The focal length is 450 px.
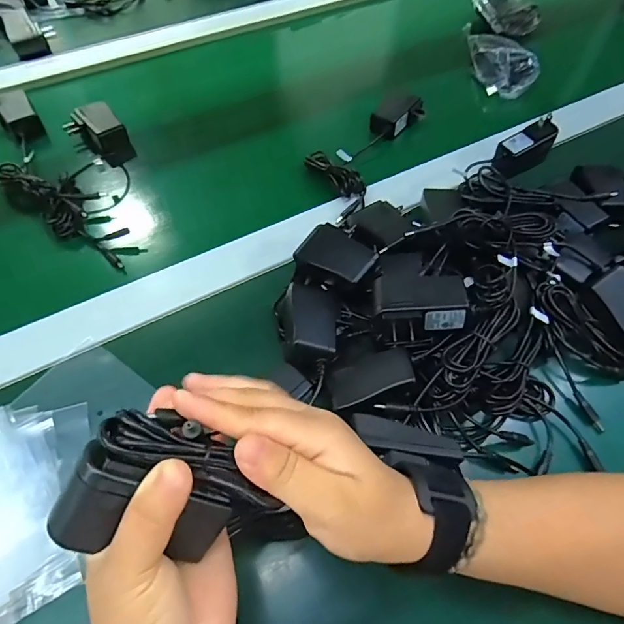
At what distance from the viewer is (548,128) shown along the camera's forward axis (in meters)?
0.502

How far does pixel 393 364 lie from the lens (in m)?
0.348

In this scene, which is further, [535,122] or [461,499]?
[535,122]

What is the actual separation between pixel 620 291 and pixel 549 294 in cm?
6.4

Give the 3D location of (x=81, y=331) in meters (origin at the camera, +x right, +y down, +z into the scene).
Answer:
(-0.206, 0.018, 0.402)

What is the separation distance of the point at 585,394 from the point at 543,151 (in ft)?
0.892

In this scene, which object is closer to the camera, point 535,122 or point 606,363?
point 606,363

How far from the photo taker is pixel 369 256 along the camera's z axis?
383mm

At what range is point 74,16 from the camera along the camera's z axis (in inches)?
28.80

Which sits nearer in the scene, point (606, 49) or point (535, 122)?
point (535, 122)

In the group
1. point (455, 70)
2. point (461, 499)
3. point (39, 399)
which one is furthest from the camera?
point (455, 70)

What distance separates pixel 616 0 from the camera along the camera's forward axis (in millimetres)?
1090

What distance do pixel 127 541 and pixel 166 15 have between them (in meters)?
0.858

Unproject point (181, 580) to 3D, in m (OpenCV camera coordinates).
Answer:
(-0.059, 0.121, 0.203)

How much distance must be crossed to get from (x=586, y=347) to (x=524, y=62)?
1.439ft

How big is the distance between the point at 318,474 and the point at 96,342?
0.279m

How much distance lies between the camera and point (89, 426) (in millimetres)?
363

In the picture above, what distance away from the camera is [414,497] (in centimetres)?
22.6

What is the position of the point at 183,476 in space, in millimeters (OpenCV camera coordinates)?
(-55, 70, 191)

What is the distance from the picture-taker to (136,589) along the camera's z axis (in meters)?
0.181

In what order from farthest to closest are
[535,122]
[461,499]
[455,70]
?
[455,70] > [535,122] > [461,499]

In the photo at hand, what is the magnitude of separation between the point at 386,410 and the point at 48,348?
298 mm

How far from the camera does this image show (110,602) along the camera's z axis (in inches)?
7.31
